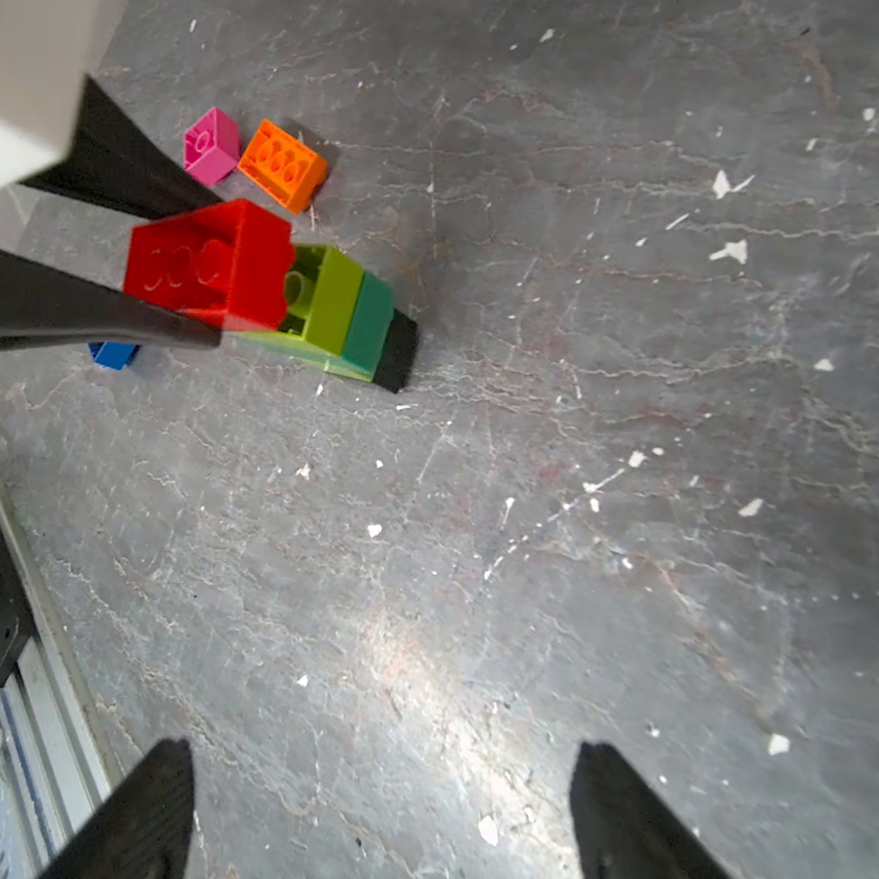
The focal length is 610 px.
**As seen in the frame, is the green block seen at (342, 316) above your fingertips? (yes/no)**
yes

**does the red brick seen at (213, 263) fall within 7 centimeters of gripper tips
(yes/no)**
no

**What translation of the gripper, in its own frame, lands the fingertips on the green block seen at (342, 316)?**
left by 2.0 centimeters, then up by 2.1 centimeters, then forward by 15.0 centimeters

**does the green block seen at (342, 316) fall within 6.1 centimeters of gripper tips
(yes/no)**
no

